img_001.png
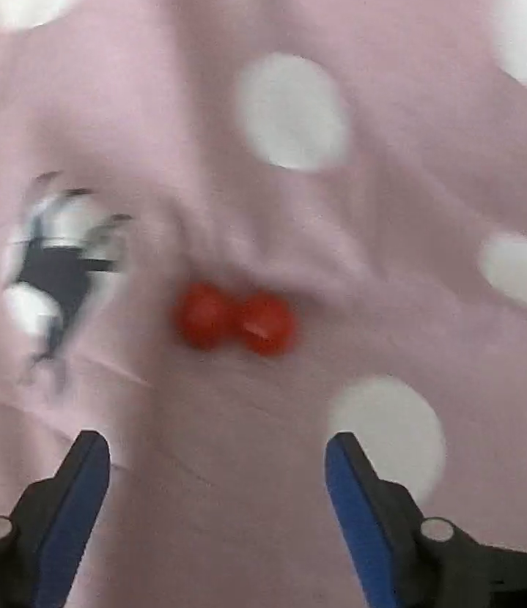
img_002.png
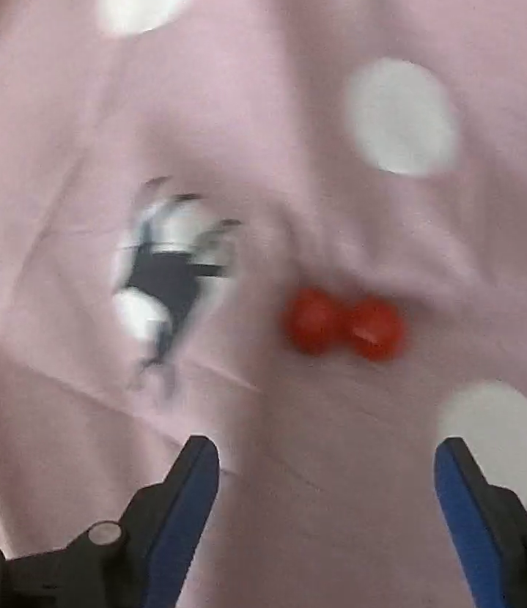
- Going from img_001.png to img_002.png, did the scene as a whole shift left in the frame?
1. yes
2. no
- 2. no
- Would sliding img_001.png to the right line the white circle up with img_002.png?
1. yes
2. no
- 1. yes
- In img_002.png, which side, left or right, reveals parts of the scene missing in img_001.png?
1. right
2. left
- 2. left
